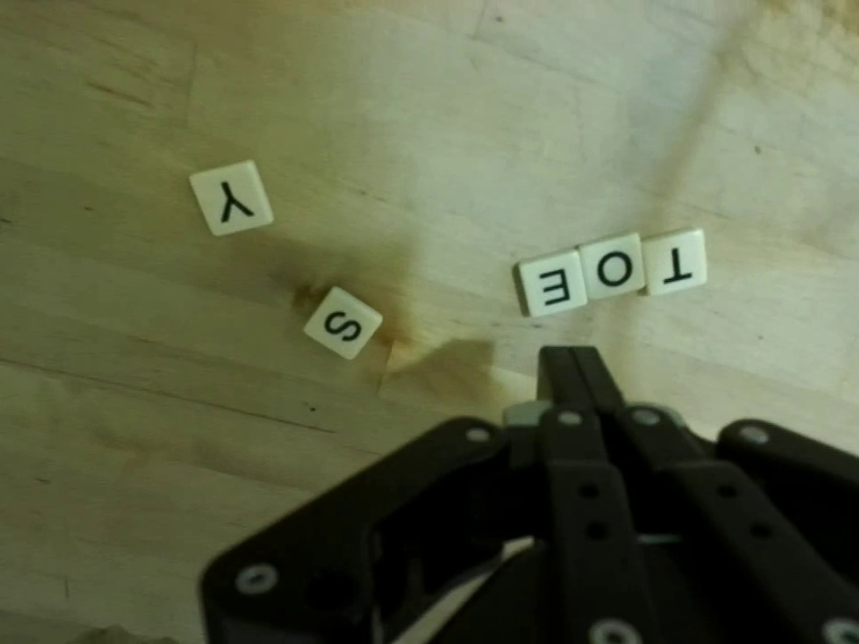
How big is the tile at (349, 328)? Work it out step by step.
Physical size: about 1.9 cm
Endpoints: (318, 307), (367, 340)
Apparent size = sqrt((367 - 318)^2 + (340 - 307)^2) = 59 px
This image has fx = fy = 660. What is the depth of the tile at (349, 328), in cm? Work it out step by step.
Depth = focal length * physical size / apparent size = 660 * 1.9 / 59 = 21.3 cm
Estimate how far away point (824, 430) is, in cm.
23.8
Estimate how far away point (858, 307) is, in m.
0.216
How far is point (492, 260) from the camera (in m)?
0.203
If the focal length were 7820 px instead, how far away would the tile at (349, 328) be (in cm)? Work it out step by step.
Depth = focal length * physical size / apparent size = 7820 * 1.9 / 59 = 251.8 cm
